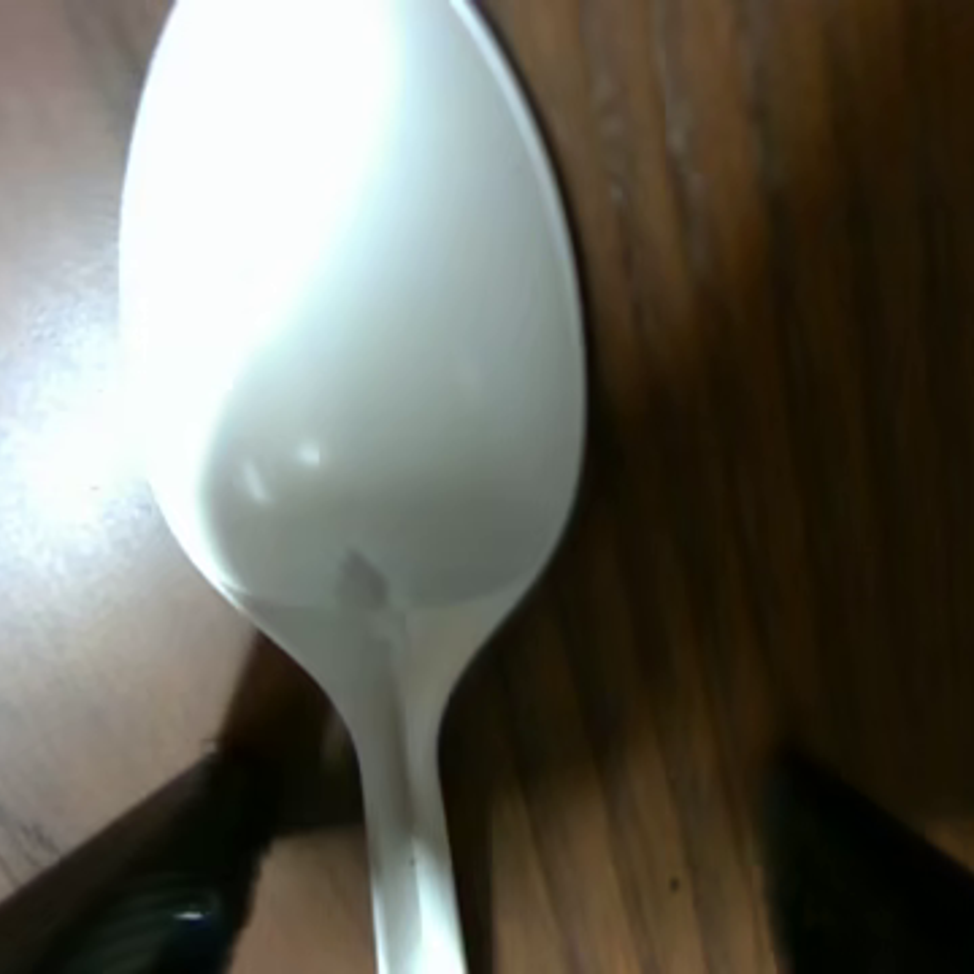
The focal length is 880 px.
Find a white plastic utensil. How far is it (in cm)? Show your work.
Pixel: (350, 315)
Endpoints: (155, 487), (574, 487)
Size in pixels = 574 - 155 = 419 px
Physical size ≈ 3.7 cm
Distance from the camera = focal length · physical size / size in pixels = 880 · 3.7 / 419 = 7.8 cm
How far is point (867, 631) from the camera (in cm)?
8.7
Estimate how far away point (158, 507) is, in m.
0.082
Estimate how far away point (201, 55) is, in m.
0.064
